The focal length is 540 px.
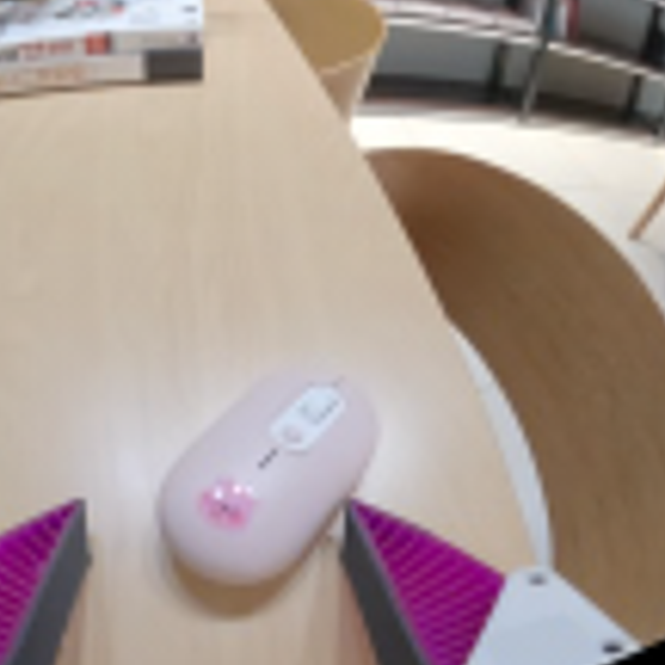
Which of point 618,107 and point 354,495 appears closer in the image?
point 354,495

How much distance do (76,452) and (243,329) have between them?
0.104m

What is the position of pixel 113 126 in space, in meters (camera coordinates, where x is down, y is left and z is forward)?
(-0.168, 0.171, 0.387)

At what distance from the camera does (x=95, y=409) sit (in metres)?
0.227

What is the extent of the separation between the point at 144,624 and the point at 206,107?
395 millimetres

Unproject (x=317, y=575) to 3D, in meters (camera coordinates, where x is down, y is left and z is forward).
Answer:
(0.096, 0.002, 0.198)

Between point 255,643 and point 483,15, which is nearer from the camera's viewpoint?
point 255,643

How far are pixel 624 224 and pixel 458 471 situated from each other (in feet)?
6.816

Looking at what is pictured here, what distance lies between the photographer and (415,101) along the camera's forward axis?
2154 millimetres

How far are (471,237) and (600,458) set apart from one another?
9.01 inches

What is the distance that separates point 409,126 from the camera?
6.840 feet

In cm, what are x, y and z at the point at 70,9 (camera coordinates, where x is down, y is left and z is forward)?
(-35.0, 26.2, 45.1)

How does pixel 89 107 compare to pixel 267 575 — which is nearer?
pixel 267 575

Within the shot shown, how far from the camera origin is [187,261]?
0.297 metres

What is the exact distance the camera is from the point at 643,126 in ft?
8.666

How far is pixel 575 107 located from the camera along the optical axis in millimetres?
2517

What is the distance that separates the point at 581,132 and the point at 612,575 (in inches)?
104.09

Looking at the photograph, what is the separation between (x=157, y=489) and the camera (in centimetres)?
20.9

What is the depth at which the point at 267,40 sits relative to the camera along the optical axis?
21.72 inches

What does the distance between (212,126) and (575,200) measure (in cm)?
190.7

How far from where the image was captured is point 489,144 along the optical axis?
6.877ft

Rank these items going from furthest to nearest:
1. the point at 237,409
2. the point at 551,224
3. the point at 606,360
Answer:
the point at 551,224 > the point at 606,360 > the point at 237,409

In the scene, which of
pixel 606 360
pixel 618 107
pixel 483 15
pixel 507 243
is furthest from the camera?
pixel 618 107
